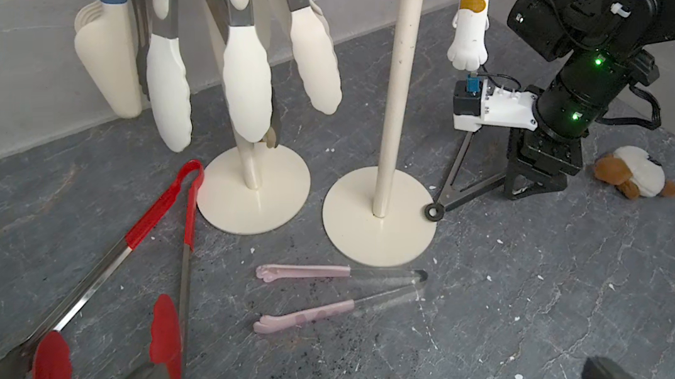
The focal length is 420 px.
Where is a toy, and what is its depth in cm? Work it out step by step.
Pixel: (624, 168)
Endpoints: (606, 154), (670, 196)
Span in pixels = sqrt((670 - 606)^2 + (196 - 154)^2) = 77 px
Real span ≈ 9.8 cm
Depth = focal length * real span / span in pixels = 420 * 9.8 / 77 = 53.5 cm
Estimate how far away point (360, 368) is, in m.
0.40
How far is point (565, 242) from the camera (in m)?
0.51
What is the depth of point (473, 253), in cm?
49.3
